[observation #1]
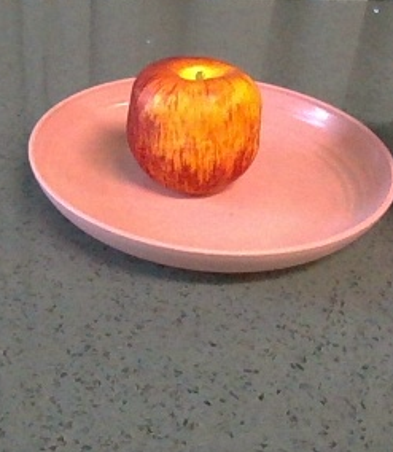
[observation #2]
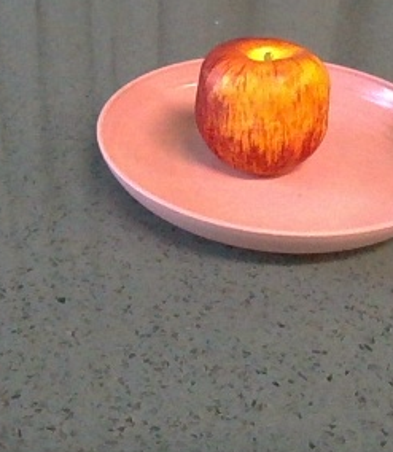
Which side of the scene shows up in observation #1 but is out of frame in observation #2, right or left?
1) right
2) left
1)
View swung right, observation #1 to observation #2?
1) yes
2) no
2)
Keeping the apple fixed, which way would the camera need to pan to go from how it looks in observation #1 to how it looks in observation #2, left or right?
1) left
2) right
1)
